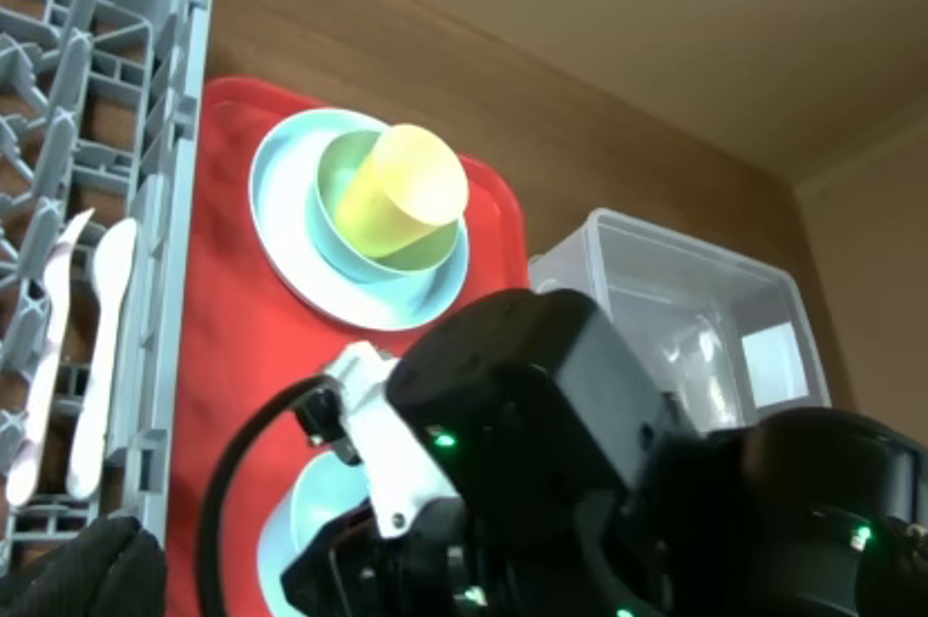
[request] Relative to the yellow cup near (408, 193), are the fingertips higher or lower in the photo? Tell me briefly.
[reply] The fingertips are lower in the photo.
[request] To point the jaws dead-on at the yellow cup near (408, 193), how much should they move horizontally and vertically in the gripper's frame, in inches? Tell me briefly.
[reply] It's 2.7 inches left and 3.1 inches down.
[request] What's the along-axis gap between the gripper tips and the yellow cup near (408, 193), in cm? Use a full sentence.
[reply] The fingertips would draw even with the yellow cup near (408, 193) after a forward move of 39.5 centimetres.
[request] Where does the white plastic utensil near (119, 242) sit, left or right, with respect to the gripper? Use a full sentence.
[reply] The lateral correction needed for the white plastic utensil near (119, 242) is to the left.
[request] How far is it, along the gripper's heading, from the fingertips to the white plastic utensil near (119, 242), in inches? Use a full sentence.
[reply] The white plastic utensil near (119, 242) lies ahead of the gripper tips, along the gripper axis, by 11.9 inches.
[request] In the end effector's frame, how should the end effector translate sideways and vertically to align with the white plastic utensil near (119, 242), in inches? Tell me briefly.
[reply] Move 8.6 inches left and 3.0 inches down.
